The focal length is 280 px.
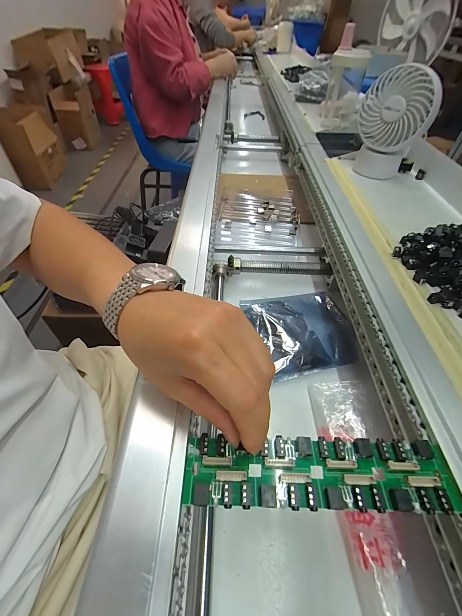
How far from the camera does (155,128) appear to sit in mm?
1082

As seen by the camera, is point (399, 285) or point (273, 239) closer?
point (399, 285)

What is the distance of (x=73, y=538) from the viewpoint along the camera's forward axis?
11.37 inches

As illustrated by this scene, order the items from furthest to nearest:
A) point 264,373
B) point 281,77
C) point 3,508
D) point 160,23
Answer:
point 281,77 → point 160,23 → point 3,508 → point 264,373

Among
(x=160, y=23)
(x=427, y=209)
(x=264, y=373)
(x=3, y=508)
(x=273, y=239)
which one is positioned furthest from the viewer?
(x=160, y=23)

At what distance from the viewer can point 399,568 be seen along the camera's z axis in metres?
0.224

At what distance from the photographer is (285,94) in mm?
948

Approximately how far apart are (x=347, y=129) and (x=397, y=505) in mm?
772

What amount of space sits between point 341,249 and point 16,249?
397mm

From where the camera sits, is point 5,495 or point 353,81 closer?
point 5,495

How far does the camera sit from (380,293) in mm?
312

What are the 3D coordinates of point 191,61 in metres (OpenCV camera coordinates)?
(-0.137, -0.861, 0.963)

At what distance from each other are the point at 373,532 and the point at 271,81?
1.448 metres

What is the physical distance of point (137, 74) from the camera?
101.2 cm

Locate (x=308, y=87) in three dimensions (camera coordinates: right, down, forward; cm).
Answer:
(24.6, -70.3, 88.0)

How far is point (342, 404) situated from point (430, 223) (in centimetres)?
27.8

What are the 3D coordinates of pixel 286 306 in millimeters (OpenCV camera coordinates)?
(85, -3, 422)

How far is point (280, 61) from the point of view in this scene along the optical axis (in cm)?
159.8

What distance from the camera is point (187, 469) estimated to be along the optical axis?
0.638 feet

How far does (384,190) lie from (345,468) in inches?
18.44

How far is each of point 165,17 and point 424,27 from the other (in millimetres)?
1219

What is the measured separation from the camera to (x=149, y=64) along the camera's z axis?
3.128ft

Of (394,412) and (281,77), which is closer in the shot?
(394,412)
